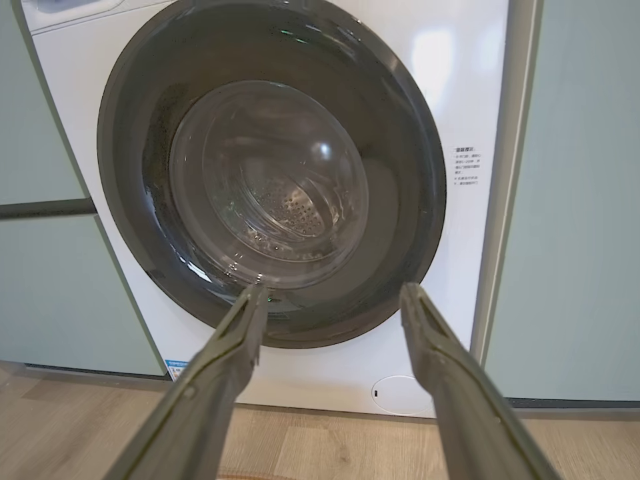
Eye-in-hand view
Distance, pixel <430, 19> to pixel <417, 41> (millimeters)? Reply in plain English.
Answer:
That's roughly 25 mm.
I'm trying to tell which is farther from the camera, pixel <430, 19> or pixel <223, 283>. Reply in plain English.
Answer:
That would be pixel <223, 283>.
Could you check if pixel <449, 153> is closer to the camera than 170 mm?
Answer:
no
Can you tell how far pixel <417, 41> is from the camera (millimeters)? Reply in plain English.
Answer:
It's 373 mm away.
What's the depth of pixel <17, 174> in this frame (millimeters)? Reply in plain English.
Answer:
Close to 559 mm.
